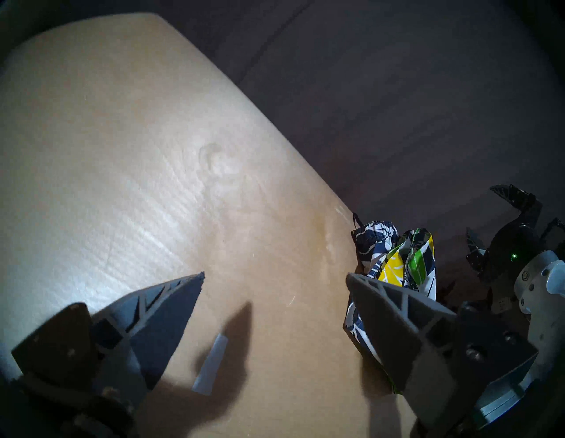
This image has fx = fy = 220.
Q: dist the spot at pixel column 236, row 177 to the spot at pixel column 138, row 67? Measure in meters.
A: 0.180 meters
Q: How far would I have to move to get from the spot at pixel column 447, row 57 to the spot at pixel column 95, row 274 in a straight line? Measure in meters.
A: 1.038 meters
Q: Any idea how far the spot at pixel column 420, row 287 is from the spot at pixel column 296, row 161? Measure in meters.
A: 0.331 meters
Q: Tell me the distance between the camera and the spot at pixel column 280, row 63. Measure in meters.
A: 0.762 meters
